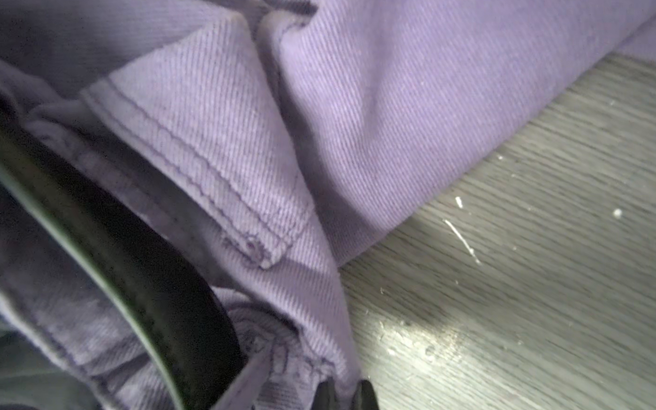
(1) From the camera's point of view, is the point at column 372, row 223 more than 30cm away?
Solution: no
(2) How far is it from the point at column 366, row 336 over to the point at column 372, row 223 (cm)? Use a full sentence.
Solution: Between the point at column 366, row 336 and the point at column 372, row 223, the distance is 5.4cm.
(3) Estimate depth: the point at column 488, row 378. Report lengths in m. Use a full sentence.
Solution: The range from the camera to the point at column 488, row 378 is 0.120m.
